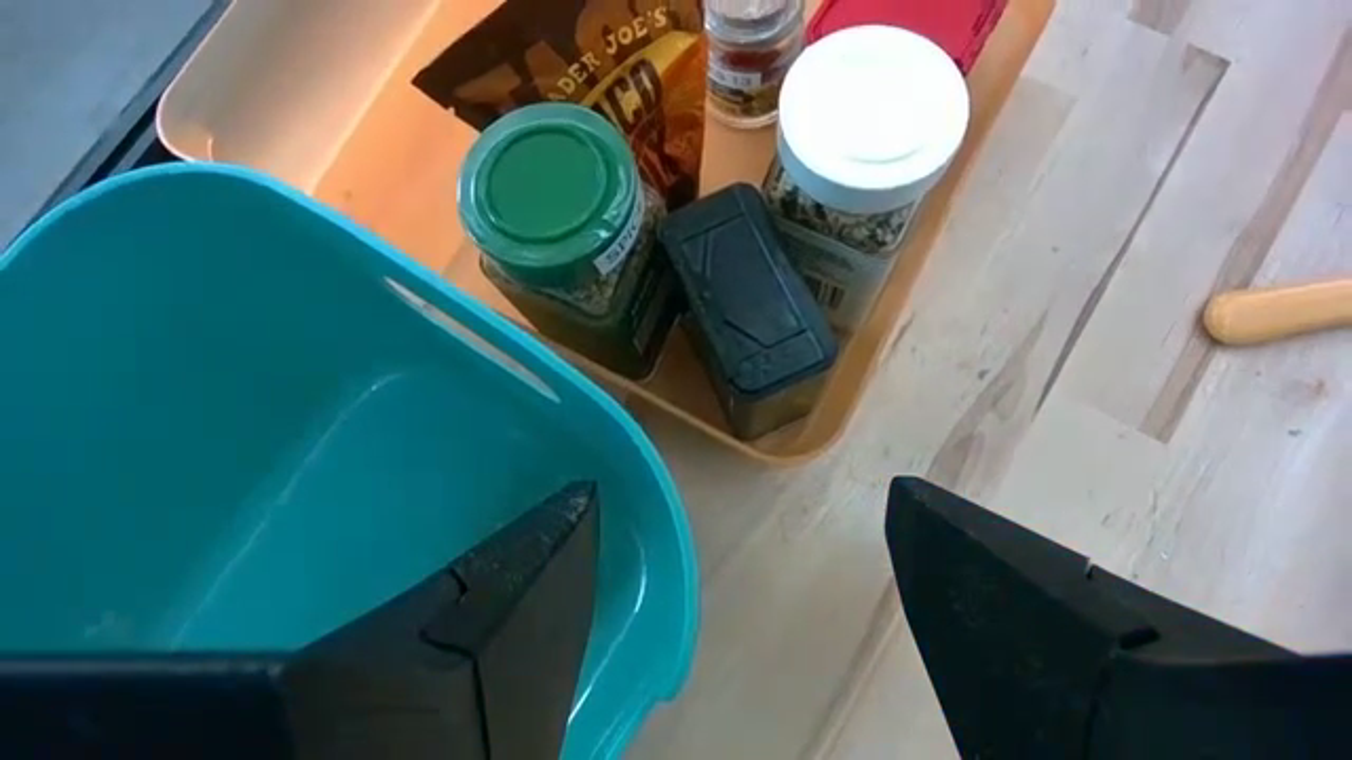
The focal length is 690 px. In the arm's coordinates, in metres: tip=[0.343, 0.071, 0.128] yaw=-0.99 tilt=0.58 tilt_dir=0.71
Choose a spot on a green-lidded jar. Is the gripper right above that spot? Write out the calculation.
Green-lidded jar: pixel (548, 201)
Spot straight below the gripper: (745, 529)
Error right in the image ~ -0.045 m
Error up in the image ~ 0.075 m
Image right, in the arm's axes = (cos(yaw), sin(yaw)) = (cos(-0.99), sin(-0.99)) = (0.549, -0.836)
Image up, in the arm's axes = (-sin(yaw), cos(yaw)) = (0.836, 0.549)
Move = error right * image right + error up * image up = -0.045 * (0.549, -0.836) + 0.075 * (0.836, 0.549) = (0.038, 0.079) m
Target = tip + move = (0.343, 0.071) + (0.038, 0.079) = (0.381, 0.150) m
Length of the move = sqrt(0.038**2 + 0.079**2) = 0.088 m
Lined up (within 0.02 m)? 0.088 >= 0.02, so no
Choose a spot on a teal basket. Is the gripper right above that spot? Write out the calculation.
Teal basket: pixel (252, 402)
Spot straight below the gripper: (745, 529)
Error right in the image ~ -0.172 m
Error up in the image ~ 0.044 m
Image right, in the arm's axes = (cos(yaw), sin(yaw)) = (cos(-0.99), sin(-0.99)) = (0.549, -0.836)
Image up, in the arm's axes = (-sin(yaw), cos(yaw)) = (0.836, 0.549)
Move = error right * image right + error up * image up = -0.172 * (0.549, -0.836) + 0.044 * (0.836, 0.549) = (-0.058, 0.168) m
Target = tip + move = (0.343, 0.071) + (-0.058, 0.168) = (0.285, 0.239) m
Length of the move = sqrt((-0.058)**2 + 0.168**2) = 0.178 m
Lined up (within 0.02 m)? 0.178 >= 0.02, so no
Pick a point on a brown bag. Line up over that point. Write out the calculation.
Brown bag: pixel (613, 77)
Spot straight below the gripper: (745, 529)
Error right in the image ~ -0.034 m
Error up in the image ~ 0.125 m
Image right, in the arm's axes = (cos(yaw), sin(yaw)) = (cos(-0.99), sin(-0.99)) = (0.549, -0.836)
Image up, in the arm's axes = (-sin(yaw), cos(yaw)) = (0.836, 0.549)
Move = error right * image right + error up * image up = -0.034 * (0.549, -0.836) + 0.125 * (0.836, 0.549) = (0.086, 0.097) m
Target = tip + move = (0.343, 0.071) + (0.086, 0.097) = (0.429, 0.168) m
Length of the move = sqrt(0.086**2 + 0.097**2) = 0.130 m
Lined up already (within 0.02 m)? 0.130 >= 0.02, so no
